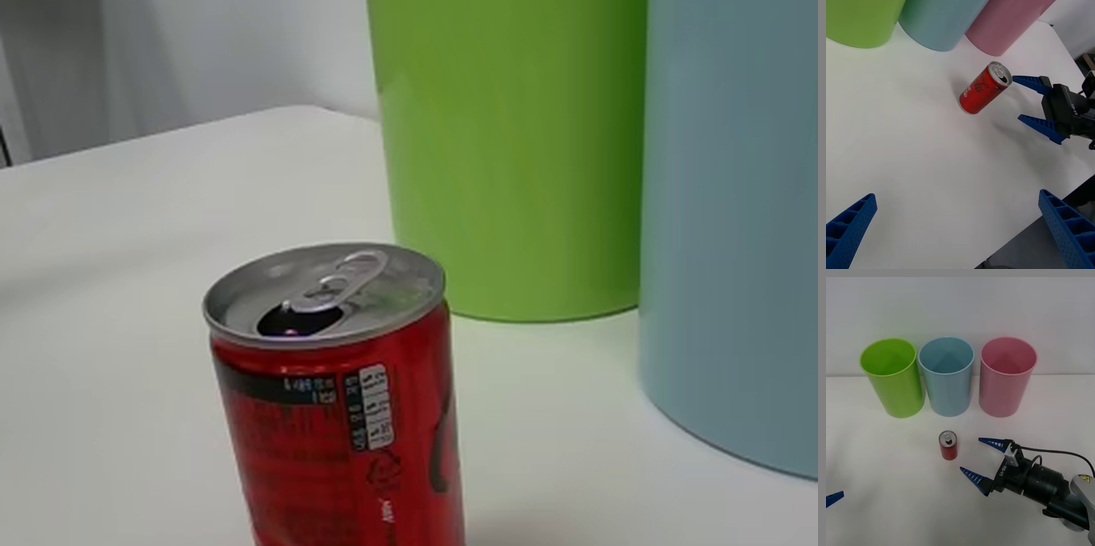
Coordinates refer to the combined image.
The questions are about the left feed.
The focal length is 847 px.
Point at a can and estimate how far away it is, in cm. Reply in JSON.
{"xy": [343, 465], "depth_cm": 17.1}
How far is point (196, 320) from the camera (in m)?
0.435
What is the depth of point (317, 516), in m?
0.179
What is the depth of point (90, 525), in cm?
29.0
